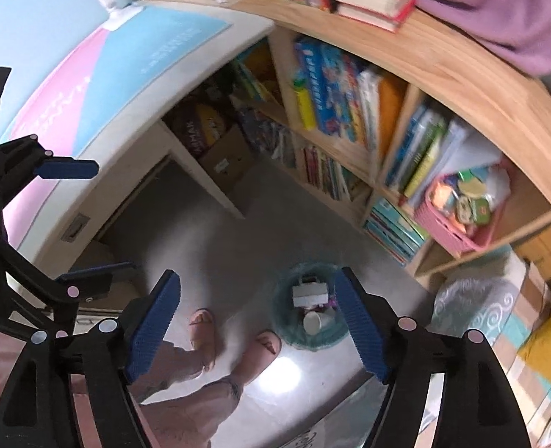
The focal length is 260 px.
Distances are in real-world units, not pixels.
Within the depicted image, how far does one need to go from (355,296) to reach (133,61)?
1.682 feet

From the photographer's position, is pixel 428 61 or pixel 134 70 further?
pixel 134 70

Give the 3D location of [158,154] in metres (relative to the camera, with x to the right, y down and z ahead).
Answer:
(-0.243, -0.143, 0.490)

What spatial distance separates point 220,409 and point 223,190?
80.5 cm

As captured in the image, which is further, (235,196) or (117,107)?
(235,196)

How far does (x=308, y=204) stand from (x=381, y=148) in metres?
0.561

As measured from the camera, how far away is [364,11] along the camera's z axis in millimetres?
296

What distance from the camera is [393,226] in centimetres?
73.5

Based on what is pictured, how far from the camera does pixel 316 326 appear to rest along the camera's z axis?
2.423ft

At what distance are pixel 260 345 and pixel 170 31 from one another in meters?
0.959

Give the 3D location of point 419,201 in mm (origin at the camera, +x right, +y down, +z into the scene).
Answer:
(328, -45, 527)

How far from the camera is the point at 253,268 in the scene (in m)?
0.988

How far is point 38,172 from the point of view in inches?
5.27

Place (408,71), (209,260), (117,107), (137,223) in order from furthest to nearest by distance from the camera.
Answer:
(137,223) → (209,260) → (117,107) → (408,71)

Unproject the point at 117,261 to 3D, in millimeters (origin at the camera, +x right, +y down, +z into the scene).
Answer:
(-746, 190, 1069)

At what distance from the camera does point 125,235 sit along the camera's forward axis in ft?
3.623

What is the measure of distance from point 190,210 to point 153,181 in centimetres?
27.2

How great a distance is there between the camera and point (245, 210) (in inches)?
41.56

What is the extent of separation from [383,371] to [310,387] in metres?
0.945

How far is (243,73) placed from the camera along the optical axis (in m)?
0.646

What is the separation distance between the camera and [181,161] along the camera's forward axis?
22.92 inches

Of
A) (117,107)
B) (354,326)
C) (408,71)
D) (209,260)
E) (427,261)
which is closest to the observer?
(354,326)

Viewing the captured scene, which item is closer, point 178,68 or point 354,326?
point 354,326
